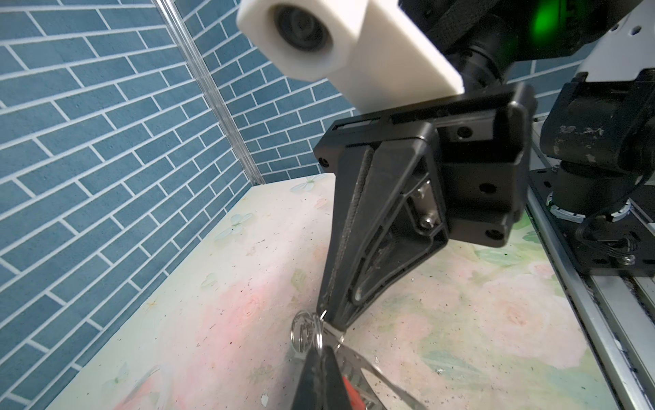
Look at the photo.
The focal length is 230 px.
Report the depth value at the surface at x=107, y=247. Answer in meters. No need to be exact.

In this image, the depth of the surface at x=107, y=247 is roughly 0.47 m.

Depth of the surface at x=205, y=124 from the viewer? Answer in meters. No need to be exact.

The surface at x=205, y=124 lies at roughly 0.69 m from the camera.

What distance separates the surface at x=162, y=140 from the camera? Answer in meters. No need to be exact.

The z-distance from the camera to the surface at x=162, y=140 is 0.58 m.

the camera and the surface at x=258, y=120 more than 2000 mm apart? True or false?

false

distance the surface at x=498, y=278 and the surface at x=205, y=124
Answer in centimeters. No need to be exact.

The segment joining the surface at x=498, y=278 and the surface at x=205, y=124 has a length of 78 cm.

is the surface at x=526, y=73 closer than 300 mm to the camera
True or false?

false

